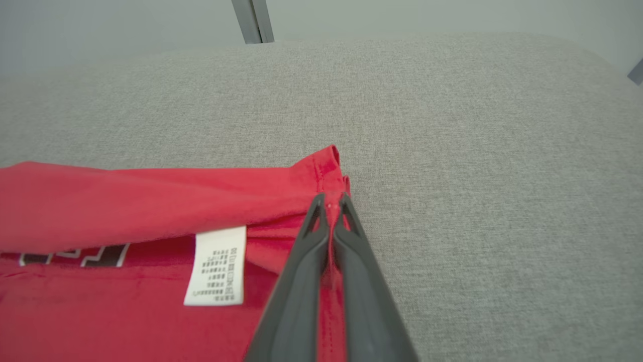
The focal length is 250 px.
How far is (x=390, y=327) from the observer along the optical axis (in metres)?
0.054

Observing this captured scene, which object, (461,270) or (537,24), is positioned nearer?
(461,270)

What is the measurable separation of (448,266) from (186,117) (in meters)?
0.238

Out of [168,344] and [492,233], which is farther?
[492,233]

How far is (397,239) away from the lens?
14.8 centimetres

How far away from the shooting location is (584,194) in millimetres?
157

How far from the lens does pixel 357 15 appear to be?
552 millimetres

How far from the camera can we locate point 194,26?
1.936 feet

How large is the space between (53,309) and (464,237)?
0.245m

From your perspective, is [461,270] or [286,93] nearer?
[461,270]

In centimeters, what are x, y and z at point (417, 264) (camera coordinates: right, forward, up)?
(5.5, 14.0, -4.8)

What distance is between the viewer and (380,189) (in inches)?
6.62

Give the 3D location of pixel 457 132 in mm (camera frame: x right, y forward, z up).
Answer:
(108, 194, 37)

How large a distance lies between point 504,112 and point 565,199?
8.7 centimetres

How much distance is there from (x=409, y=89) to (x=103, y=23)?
779 millimetres

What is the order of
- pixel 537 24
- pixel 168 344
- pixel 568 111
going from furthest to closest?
pixel 537 24, pixel 568 111, pixel 168 344

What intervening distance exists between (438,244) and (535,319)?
58mm

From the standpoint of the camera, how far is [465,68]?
252mm

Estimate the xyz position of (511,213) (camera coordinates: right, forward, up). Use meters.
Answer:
(0.120, 0.153, -0.021)

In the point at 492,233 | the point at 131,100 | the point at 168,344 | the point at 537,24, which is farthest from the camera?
the point at 537,24

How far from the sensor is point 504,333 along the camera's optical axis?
12.0cm

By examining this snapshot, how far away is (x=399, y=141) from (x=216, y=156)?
0.469ft

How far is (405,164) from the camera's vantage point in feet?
0.586
